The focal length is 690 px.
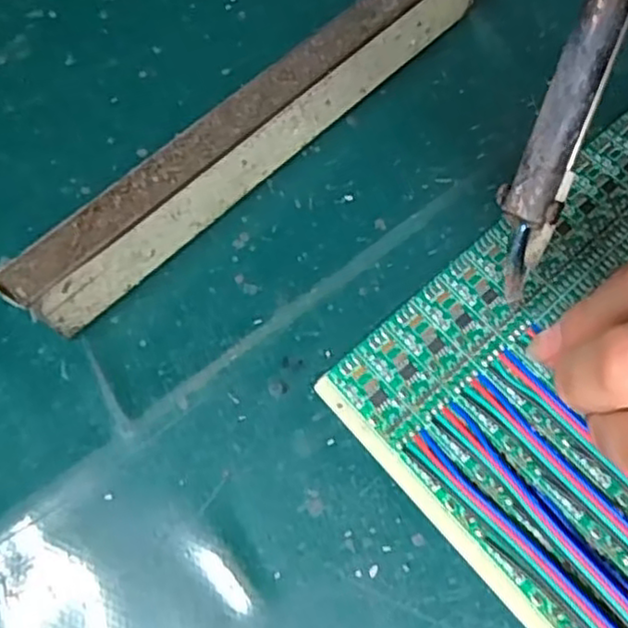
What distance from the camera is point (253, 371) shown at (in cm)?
22.5

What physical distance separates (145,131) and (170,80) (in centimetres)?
2.6

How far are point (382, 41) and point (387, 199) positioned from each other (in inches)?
2.30

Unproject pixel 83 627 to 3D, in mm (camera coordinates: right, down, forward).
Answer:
(-59, 82, 205)

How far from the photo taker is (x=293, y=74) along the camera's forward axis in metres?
0.233

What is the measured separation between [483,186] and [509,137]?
0.023m

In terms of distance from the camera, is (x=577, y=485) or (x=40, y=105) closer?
(x=577, y=485)

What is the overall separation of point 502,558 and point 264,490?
0.231 feet

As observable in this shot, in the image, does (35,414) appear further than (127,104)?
No

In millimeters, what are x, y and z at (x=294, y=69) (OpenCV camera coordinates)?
(-6, -85, 234)

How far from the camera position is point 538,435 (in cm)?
20.0

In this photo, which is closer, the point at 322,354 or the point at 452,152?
the point at 322,354

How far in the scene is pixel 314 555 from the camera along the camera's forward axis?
0.663ft

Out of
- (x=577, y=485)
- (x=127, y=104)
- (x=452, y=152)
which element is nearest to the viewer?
(x=577, y=485)

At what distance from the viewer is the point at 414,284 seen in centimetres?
22.8

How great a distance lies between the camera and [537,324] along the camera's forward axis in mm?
212

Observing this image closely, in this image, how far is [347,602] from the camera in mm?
196

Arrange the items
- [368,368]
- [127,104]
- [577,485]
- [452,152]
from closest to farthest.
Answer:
[577,485] → [368,368] → [452,152] → [127,104]

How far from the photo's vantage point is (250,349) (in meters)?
0.227

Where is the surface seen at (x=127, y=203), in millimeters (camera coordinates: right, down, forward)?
(-56, -35, 222)

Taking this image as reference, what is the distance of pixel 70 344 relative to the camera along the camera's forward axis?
9.37 inches

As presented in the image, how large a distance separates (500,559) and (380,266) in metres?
0.097
